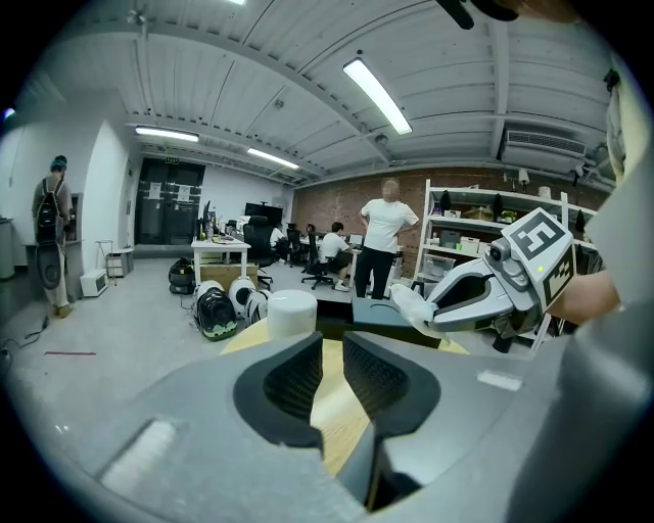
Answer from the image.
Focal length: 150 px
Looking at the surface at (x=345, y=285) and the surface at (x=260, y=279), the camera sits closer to the surface at (x=260, y=279).
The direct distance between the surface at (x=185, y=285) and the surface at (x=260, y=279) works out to 1.2 m.
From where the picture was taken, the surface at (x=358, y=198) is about 3.6 m away.
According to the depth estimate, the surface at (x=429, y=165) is 2.4 m from the camera.
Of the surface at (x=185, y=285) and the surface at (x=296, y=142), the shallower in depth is the surface at (x=185, y=285).
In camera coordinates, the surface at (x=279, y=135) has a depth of 2.6 m.
